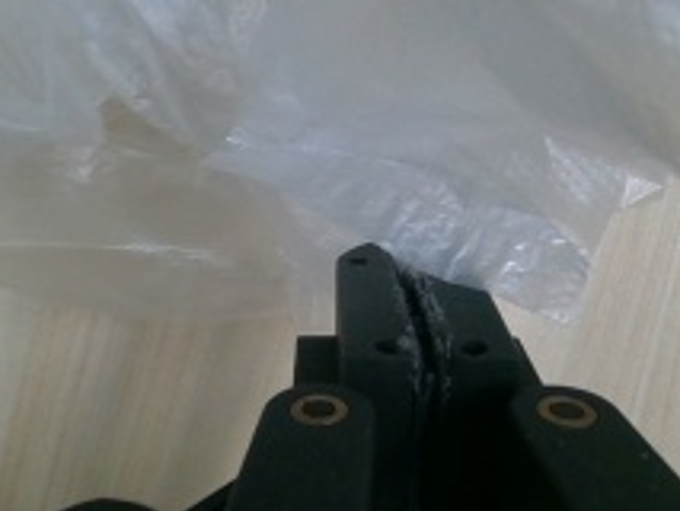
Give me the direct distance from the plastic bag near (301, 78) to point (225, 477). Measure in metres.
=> Approximately 0.086 m.
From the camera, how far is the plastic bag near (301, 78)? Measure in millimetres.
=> 131 mm from the camera.
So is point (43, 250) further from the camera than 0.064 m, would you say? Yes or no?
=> yes
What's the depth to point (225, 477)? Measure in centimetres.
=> 15.0 cm from the camera.
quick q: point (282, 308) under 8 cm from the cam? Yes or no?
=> no
